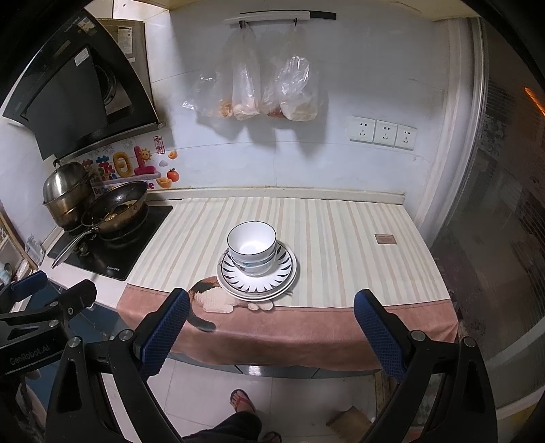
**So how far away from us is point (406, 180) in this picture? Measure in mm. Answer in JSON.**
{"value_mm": 748}

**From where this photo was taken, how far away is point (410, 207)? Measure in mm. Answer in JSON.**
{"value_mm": 795}

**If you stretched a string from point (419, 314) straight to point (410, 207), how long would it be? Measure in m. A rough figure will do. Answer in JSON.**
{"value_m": 0.54}

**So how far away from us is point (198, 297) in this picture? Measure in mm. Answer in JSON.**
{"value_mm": 512}

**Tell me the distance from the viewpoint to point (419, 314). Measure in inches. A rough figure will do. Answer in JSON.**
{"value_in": 17}

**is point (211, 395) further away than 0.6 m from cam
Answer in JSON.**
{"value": true}

